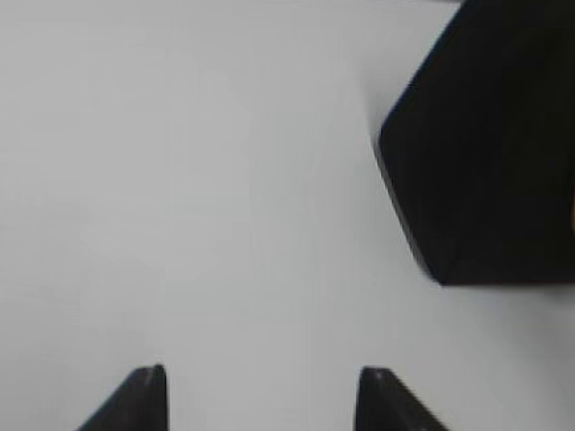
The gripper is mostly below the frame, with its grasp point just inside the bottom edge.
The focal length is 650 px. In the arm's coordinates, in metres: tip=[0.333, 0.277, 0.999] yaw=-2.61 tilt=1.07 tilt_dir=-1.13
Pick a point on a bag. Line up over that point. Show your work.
Bag: pixel (513, 141)
Spot straight below the gripper: below the picture
Offset right in the picture ~ 0.150 m
Offset up in the picture ~ 0.209 m
Picture right, in the arm's axes = (cos(yaw), sin(yaw)) = (cos(-2.61), sin(-2.61)) = (-0.862, -0.507)
Picture up, in the arm's axes = (-sin(yaw), cos(yaw)) = (0.507, -0.862)
Move = offset right * picture right + offset up * picture up = 0.150 * (-0.862, -0.507) + 0.209 * (0.507, -0.862) = (-0.023, -0.256) m
Target = tip + move = (0.333, 0.277) + (-0.023, -0.256) = (0.310, 0.021) m
Length of the move = sqrt((-0.023)**2 + (-0.256)**2) = 0.257 m
Lined up to begin with (within 0.02 m)? 0.257 >= 0.02, so no
